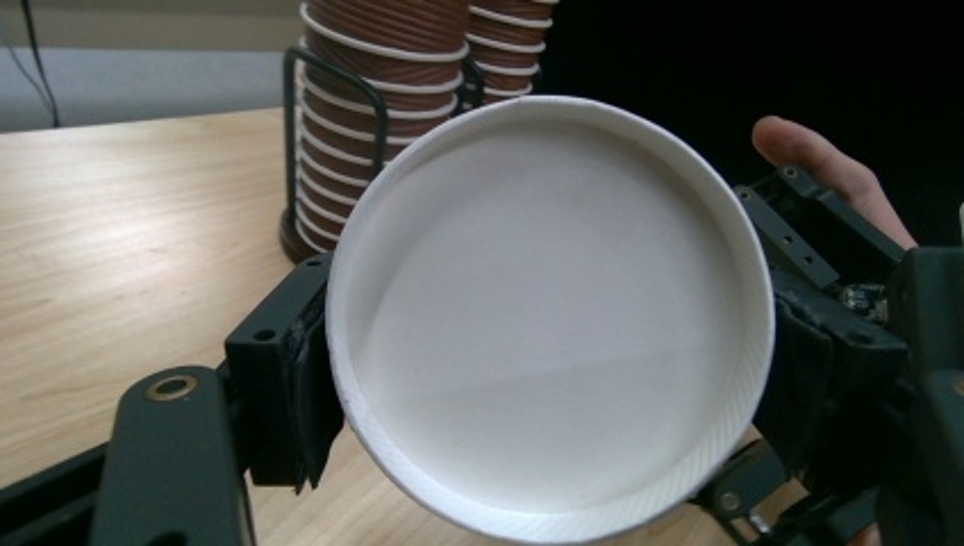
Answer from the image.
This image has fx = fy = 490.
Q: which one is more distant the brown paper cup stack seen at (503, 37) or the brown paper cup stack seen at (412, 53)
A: the brown paper cup stack seen at (503, 37)
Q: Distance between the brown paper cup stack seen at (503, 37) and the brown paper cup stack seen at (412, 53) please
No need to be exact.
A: around 10 cm
